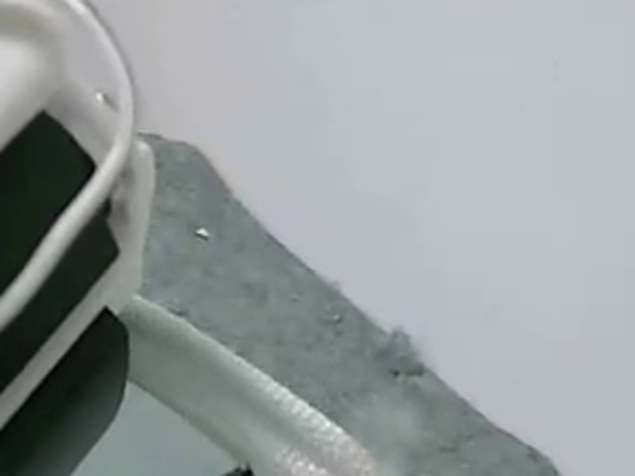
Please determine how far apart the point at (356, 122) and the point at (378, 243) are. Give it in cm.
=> A straight line from the point at (356, 122) to the point at (378, 243) would be 6.7 centimeters long.
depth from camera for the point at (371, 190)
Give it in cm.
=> The distance from the camera to the point at (371, 190) is 53.6 centimeters.
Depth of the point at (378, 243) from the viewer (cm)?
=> The camera sees the point at (378, 243) at a depth of 53.4 centimeters.
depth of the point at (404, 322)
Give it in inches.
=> Relative to the camera, the point at (404, 322) sits at a depth of 20.5 inches.
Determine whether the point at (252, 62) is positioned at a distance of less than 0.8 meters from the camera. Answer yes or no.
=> yes
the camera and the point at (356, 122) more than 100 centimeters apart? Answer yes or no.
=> no
